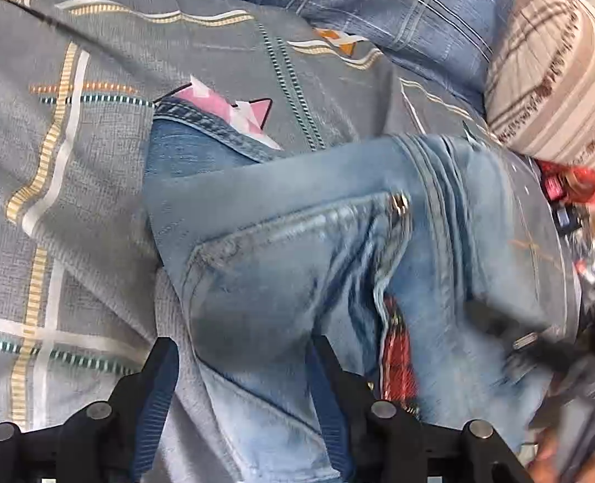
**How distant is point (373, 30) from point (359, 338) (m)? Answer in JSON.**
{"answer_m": 0.457}

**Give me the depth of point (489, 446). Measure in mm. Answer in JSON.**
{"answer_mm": 60}

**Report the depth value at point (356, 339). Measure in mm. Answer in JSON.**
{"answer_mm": 128}

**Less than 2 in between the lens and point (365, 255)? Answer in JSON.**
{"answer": false}

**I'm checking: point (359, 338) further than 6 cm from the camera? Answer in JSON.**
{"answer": true}

